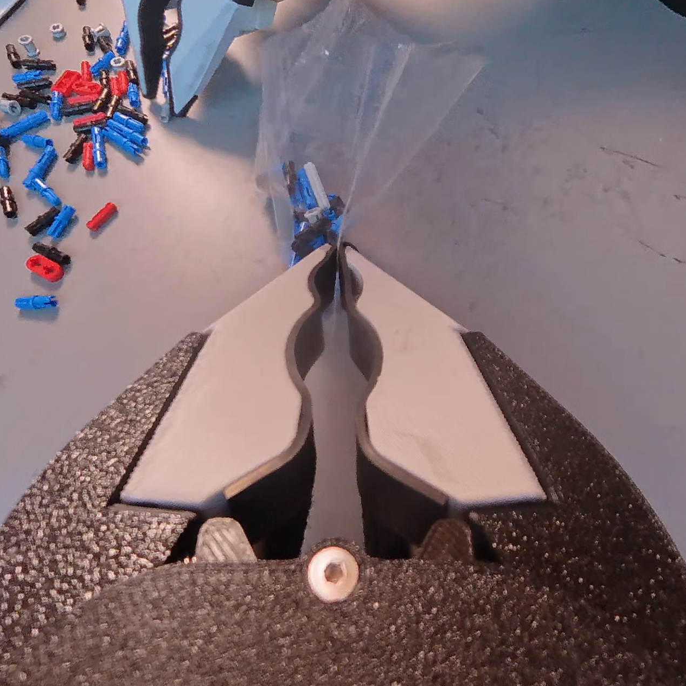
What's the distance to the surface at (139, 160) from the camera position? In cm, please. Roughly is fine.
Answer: ~21 centimeters.
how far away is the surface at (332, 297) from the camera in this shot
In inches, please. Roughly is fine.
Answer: ~5 inches.
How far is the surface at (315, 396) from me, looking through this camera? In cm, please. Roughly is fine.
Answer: ~17 centimeters.
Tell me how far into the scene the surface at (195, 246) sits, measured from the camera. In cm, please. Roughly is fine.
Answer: ~19 centimeters.
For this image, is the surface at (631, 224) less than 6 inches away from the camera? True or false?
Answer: False.
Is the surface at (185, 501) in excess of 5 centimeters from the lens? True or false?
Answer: True.
